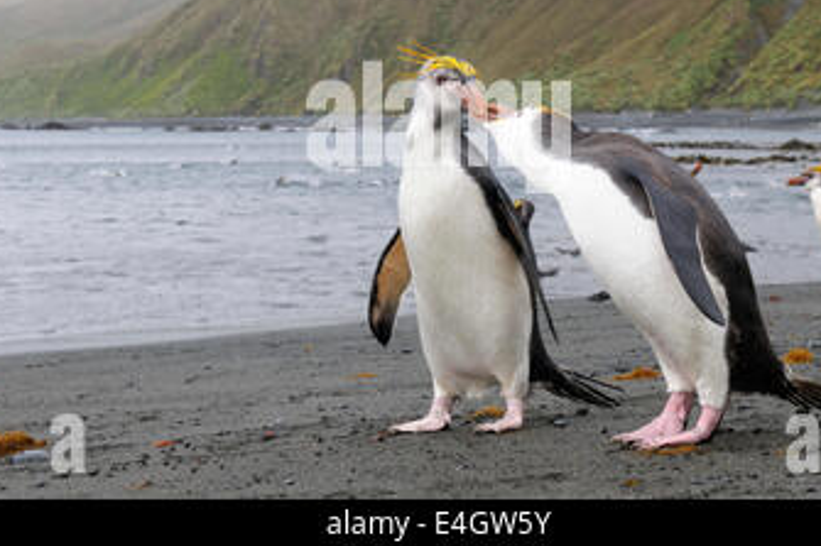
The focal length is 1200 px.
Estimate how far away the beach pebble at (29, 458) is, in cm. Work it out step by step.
Edges: (10, 458), (48, 456)
True size ≈ 17.8 cm
Apparent size = sqrt((48 - 10)^2 + (458 - 456)^2) = 38 px
Distance = focal length * true size / apparent size = 1200 * 17.8 / 38 = 562.1 cm
